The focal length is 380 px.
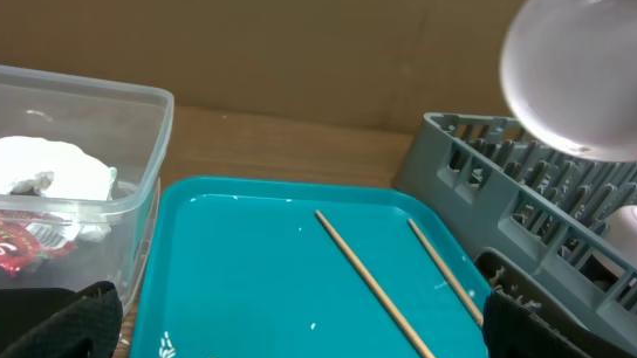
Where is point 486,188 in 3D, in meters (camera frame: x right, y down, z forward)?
(0.173, 0.010, 0.398)

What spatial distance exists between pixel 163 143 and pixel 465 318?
0.953 feet

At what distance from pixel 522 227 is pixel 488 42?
0.38 meters

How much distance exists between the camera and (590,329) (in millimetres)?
317

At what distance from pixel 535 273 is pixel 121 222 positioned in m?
0.35

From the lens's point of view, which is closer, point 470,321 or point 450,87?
point 470,321

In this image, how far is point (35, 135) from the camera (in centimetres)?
34.1

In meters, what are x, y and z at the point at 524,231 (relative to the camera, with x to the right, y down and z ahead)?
(0.198, 0.050, 0.374)

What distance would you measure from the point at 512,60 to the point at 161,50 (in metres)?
0.45

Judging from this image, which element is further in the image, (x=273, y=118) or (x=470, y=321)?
(x=273, y=118)

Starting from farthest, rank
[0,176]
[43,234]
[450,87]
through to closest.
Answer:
1. [450,87]
2. [0,176]
3. [43,234]

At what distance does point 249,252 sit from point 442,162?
0.25 metres

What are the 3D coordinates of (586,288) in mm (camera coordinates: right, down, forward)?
(224, 92, 328)

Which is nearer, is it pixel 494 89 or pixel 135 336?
pixel 135 336

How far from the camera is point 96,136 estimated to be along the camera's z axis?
353mm

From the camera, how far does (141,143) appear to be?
0.36 metres

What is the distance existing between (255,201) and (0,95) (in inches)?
9.75

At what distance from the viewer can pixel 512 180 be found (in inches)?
14.77

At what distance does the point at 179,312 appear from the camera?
272 millimetres

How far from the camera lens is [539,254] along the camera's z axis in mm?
358

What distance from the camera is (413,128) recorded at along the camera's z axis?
2.253 ft

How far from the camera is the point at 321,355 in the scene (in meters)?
0.27

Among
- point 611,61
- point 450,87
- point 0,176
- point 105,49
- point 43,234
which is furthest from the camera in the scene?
point 450,87
